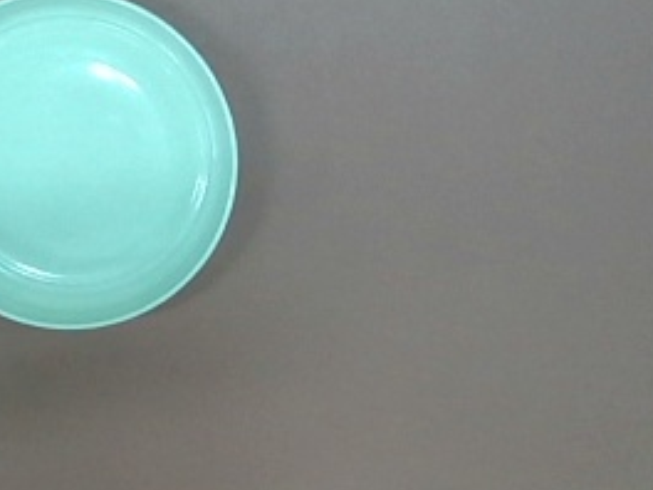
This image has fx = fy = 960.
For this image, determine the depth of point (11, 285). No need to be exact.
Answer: 562 mm, roughly.
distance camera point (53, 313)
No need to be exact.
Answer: Point (53, 313) sits about 562 mm away.
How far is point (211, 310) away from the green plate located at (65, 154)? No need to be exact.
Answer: My estimate is 131 mm.
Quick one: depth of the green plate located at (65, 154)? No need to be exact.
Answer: I'd estimate 561 mm.
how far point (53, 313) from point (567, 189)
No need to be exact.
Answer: My estimate is 323 mm.
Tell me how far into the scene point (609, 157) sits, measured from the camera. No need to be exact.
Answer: 607 mm or so.
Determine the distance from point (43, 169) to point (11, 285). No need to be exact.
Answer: Roughly 73 mm in a straight line.
